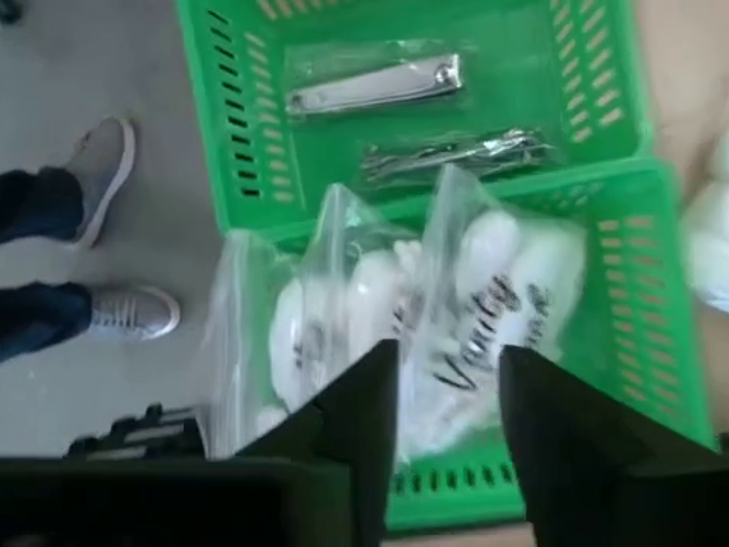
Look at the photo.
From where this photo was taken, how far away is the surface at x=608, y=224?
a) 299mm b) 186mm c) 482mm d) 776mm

b

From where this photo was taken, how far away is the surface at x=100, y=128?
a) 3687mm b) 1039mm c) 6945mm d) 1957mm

b

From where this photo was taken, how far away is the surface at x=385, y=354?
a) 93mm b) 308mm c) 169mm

a

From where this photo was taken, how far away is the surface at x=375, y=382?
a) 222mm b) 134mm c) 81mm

c

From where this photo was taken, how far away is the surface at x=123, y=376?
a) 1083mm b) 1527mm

a

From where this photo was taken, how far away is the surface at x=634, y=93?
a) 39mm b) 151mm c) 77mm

b

